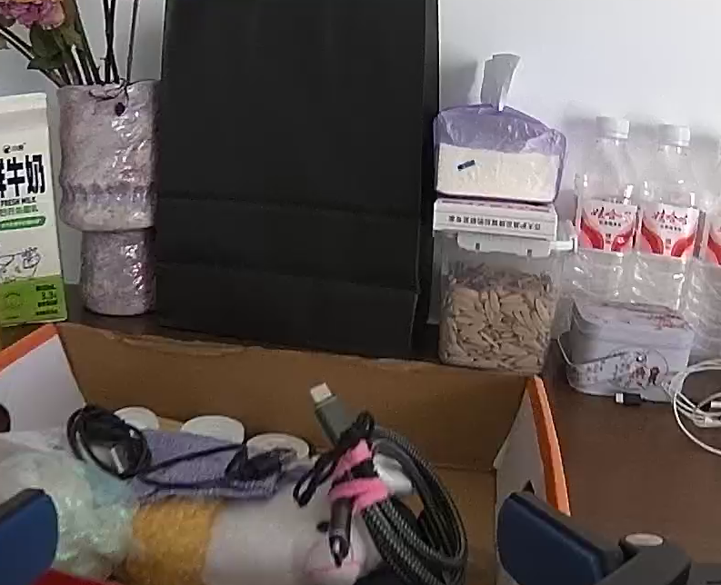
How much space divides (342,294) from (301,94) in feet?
0.587

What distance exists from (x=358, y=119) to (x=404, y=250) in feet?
0.380

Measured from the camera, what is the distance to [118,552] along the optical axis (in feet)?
0.780

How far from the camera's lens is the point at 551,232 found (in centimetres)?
49.9

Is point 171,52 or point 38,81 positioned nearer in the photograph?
point 171,52

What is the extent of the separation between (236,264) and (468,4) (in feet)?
1.102

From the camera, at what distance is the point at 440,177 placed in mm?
525

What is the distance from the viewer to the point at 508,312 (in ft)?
1.832

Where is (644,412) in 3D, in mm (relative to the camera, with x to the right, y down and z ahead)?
(234, 94, 513)

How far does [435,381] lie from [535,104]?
34.0 cm

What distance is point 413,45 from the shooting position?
20.48 inches

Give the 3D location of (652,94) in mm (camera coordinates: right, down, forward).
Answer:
(283, -191, 589)

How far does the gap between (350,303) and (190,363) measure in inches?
7.82

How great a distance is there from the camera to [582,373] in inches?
21.16

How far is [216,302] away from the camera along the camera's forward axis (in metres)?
0.630

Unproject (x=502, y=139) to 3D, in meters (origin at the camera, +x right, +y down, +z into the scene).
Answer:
(0.111, -0.119, 0.510)

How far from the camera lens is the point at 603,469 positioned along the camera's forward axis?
431mm

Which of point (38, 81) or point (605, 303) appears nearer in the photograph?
point (605, 303)

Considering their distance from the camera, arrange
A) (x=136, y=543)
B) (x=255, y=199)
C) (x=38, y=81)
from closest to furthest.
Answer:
(x=136, y=543) → (x=255, y=199) → (x=38, y=81)

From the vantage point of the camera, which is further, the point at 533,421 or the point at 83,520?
the point at 533,421

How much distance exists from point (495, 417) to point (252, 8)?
0.405 meters

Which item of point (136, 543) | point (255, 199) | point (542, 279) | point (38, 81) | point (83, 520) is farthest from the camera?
point (38, 81)

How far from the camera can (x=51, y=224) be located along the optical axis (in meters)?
0.611
